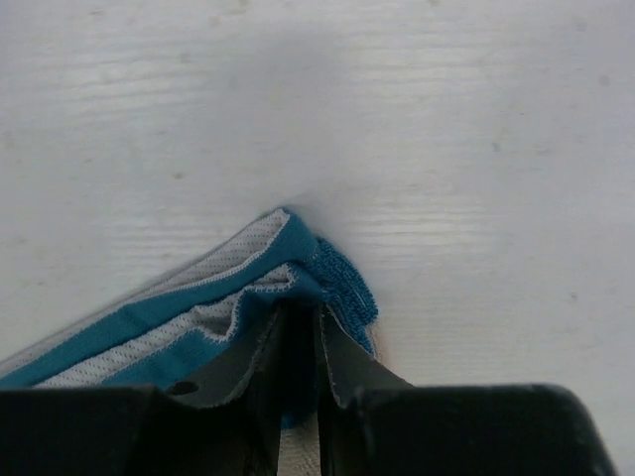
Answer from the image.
**how far point (x=224, y=244) from point (x=428, y=444)
[mm] Return JSON.**
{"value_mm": 122}

**Compared with point (x=16, y=288), is point (x=62, y=19) closer to the camera? Return JSON.**
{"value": true}

**Where along the depth axis is point (x=165, y=110), counting from the camera? [mm] Return JSON.**
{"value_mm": 126}

**Quick one: depth of point (x=135, y=325)? [mm] Return JSON.**
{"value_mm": 143}

**So how far away from us is point (x=428, y=444) in this picture? [mm] Return JSON.**
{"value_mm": 31}

**Q: distance between point (x=62, y=19) and point (x=430, y=315)? [mm] Return JSON.**
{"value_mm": 163}

**How far does point (x=430, y=315) lie from the point of view of this shot? [mm] Return JSON.**
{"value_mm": 159}

**distance point (x=135, y=325) and point (x=16, y=288)
[mm] Return JSON.**
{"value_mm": 49}

